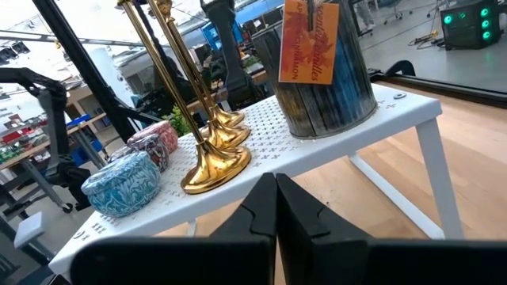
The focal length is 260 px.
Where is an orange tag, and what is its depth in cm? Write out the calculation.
Location: (310, 39)
Edge pixels: (281, 40), (336, 43)
Apparent span = √((336 - 281)² + (43 - 40)²) = 55 px
True span ≈ 3.5 cm
Distance from the camera = focal length · true span / apparent span = 260 · 3.5 / 55 = 16.5 cm
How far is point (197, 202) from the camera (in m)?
0.19
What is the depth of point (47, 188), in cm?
354.3
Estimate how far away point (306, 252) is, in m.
0.06
